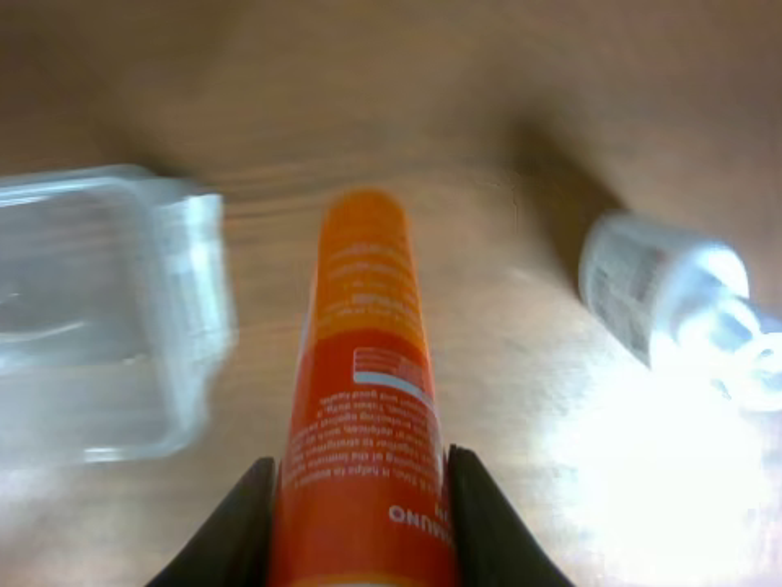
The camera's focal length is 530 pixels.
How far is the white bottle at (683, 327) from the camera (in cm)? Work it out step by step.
True size ≈ 5.2 cm
Edge pixels: (647, 364), (743, 268)
Size in the image = √((743 − 647)² + (364 − 268)²) = 136 px
Distance = focal length × true size / size in the image = 530 × 5.2 / 136 = 20.3 cm
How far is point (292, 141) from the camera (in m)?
0.298
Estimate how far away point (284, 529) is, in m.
0.076
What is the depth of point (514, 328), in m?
0.315
